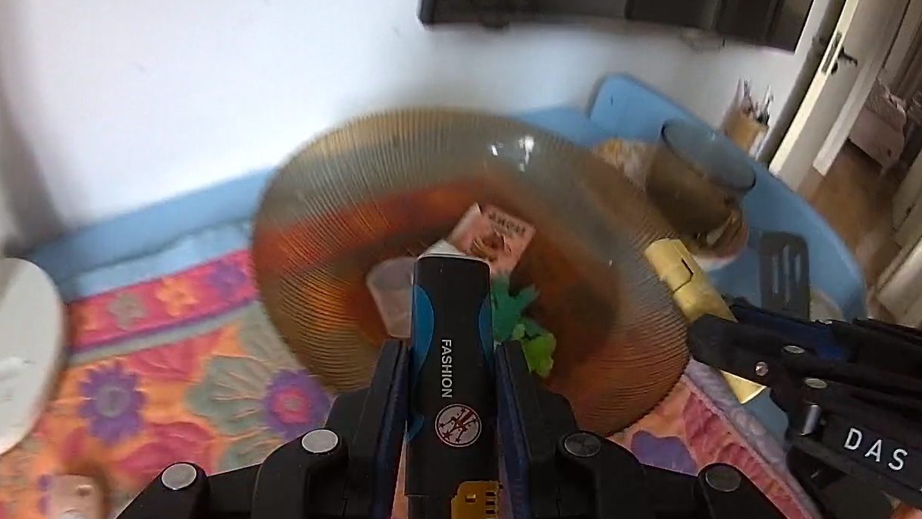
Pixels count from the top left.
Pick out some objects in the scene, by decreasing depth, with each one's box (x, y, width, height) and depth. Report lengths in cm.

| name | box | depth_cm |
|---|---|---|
| green plastic toy | [491, 276, 66, 102] | 28.8 |
| yellow plastic part | [645, 238, 119, 166] | 17.2 |

